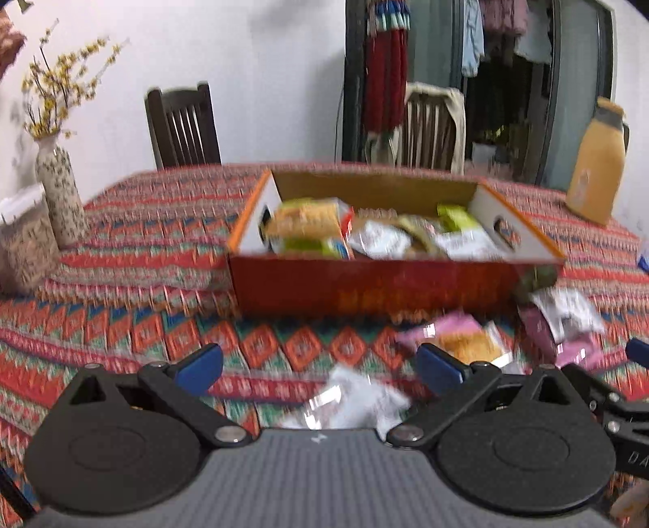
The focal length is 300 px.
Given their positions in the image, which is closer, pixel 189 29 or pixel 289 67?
pixel 189 29

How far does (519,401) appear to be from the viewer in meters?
0.065

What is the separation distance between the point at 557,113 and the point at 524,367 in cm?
250.8

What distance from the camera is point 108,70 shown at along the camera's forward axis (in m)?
0.472

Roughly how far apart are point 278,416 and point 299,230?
14.3 centimetres

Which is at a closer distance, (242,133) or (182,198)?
(182,198)

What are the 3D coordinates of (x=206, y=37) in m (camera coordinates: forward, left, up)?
(0.916, 0.474, 0.971)

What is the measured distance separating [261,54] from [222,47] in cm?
47.1

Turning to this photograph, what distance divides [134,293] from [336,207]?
0.232m

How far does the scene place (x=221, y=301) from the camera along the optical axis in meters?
0.284

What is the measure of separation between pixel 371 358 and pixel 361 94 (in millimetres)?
1615

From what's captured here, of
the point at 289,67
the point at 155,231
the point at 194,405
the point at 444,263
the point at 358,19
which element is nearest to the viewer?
the point at 194,405

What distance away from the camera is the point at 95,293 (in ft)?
0.934

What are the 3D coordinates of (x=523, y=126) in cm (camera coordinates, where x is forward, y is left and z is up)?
(287.8, -257.2, 181.9)

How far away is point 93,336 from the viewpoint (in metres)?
0.232

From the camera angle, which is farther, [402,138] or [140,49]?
[402,138]

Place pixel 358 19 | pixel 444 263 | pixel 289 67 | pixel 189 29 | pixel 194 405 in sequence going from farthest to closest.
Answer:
pixel 289 67, pixel 358 19, pixel 189 29, pixel 444 263, pixel 194 405

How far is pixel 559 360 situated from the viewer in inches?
7.87

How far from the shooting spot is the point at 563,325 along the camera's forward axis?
0.675ft

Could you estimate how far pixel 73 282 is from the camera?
0.979 feet

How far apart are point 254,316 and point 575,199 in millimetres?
763

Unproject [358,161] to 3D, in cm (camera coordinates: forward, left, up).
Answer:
(173.5, -22.7, 66.0)

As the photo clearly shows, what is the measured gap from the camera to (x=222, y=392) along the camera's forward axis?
0.202 m
